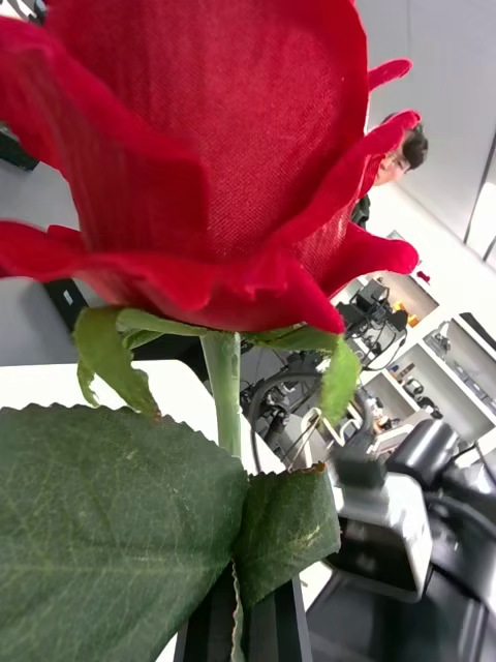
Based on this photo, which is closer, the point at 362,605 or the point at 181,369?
the point at 362,605

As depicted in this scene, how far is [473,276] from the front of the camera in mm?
5074

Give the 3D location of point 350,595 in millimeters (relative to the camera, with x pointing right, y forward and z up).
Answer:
(50, 191, -126)

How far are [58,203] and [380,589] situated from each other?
3617 millimetres

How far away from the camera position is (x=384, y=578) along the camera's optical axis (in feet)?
0.527

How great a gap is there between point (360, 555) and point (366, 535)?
15 millimetres

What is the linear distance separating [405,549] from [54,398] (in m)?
0.583

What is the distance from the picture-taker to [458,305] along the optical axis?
16.486 ft

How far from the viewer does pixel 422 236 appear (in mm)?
5285

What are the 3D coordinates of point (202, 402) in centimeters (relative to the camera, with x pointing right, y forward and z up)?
(-10.5, 97.6, -17.2)

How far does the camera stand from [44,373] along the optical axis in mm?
637

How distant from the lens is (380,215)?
5.461 metres

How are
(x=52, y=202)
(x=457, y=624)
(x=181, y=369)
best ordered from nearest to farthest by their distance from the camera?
(x=457, y=624)
(x=181, y=369)
(x=52, y=202)

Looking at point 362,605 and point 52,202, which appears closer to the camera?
point 362,605

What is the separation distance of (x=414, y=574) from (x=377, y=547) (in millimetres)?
16

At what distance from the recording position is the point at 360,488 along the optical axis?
6.28 inches

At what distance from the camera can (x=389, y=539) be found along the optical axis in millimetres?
148

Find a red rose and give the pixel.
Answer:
(196,167)
